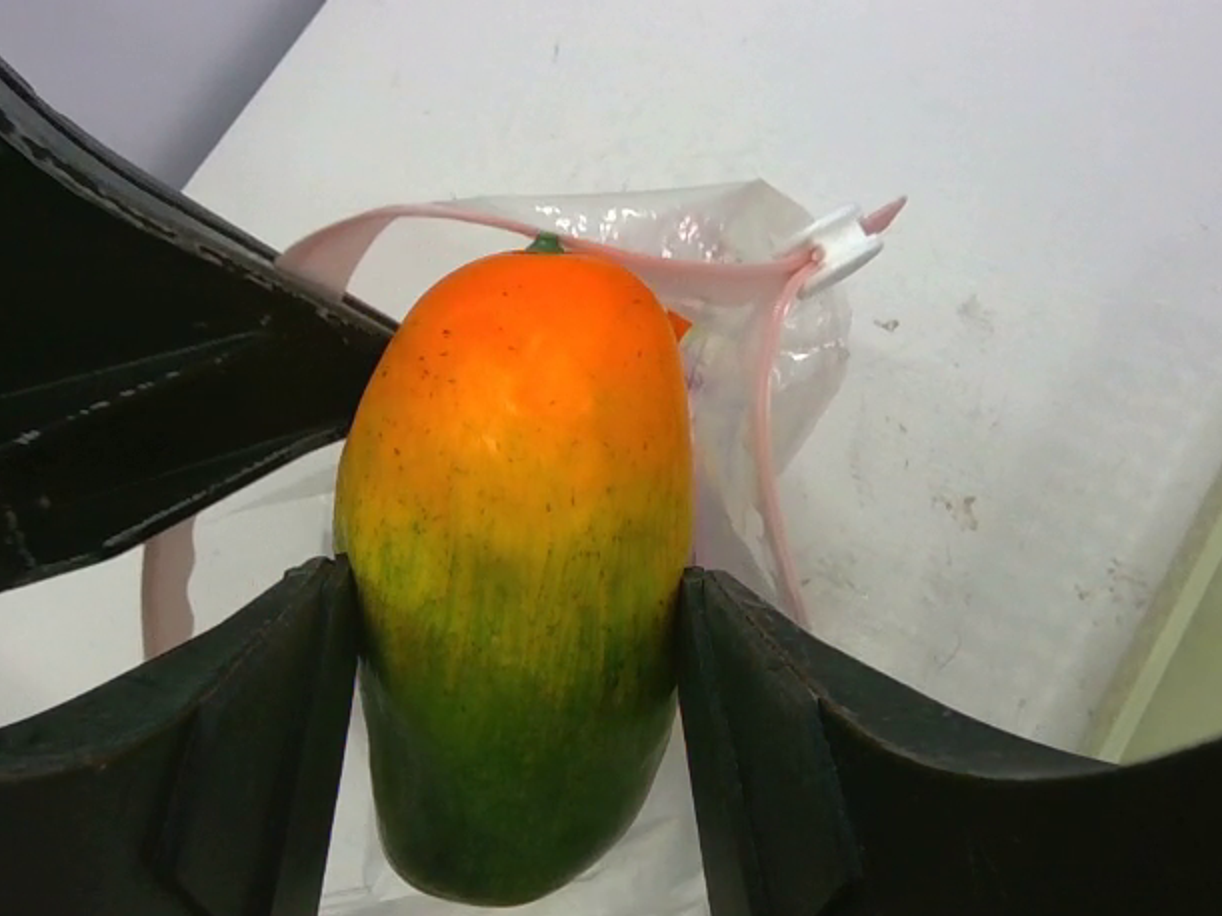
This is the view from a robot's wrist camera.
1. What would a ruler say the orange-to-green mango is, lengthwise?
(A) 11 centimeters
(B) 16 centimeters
(A) 11 centimeters
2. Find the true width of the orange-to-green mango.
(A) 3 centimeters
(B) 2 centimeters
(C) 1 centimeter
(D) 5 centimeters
(D) 5 centimeters
